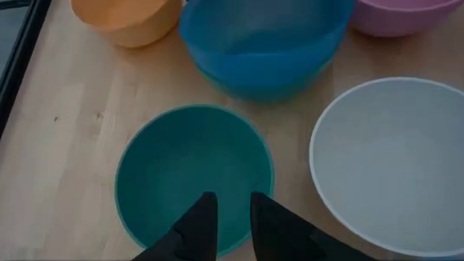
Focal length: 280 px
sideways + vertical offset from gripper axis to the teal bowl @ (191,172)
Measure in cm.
3.4 cm to the left, 7.0 cm down.
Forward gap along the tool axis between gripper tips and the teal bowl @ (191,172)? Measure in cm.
20.0 cm.
